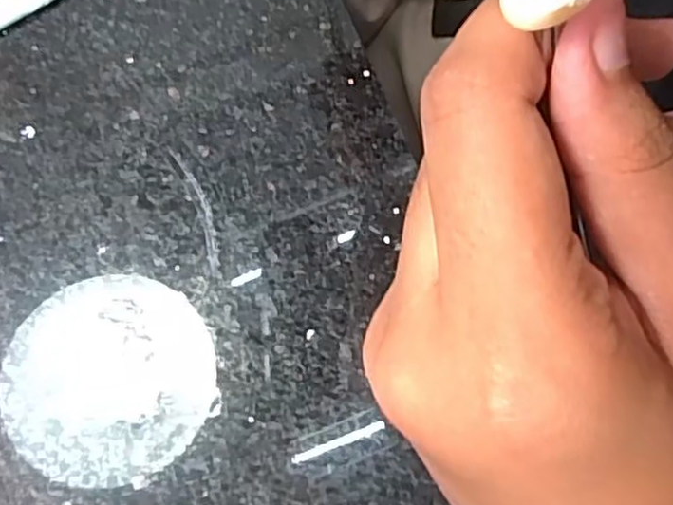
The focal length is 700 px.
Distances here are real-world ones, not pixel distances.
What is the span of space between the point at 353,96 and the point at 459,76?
111 mm

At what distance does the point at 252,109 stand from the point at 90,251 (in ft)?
0.207

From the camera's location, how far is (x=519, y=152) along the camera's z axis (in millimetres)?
98

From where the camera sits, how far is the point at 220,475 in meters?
0.193

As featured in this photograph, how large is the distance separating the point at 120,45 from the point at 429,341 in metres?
0.150

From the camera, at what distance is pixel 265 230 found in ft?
0.665

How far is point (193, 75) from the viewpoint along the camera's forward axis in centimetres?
20.8

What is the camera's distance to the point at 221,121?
20.7 centimetres

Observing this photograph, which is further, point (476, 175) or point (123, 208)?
point (123, 208)

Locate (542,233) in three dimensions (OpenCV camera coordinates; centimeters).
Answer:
(2.8, -0.3, 9.8)

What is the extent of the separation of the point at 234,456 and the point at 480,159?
127 mm

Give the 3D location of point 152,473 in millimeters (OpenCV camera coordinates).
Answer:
(-51, 60, 192)

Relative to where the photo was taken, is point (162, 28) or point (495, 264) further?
point (162, 28)

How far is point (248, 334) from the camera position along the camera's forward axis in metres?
0.198

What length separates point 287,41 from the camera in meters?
0.211

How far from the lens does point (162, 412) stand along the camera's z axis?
0.640 feet

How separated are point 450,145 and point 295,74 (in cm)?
11.8

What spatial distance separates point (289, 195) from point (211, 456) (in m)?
0.077

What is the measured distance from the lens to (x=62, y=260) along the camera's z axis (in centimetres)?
19.9

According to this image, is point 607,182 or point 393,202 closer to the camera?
point 607,182

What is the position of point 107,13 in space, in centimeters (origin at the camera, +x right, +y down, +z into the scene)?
(-7.1, -7.4, 21.0)
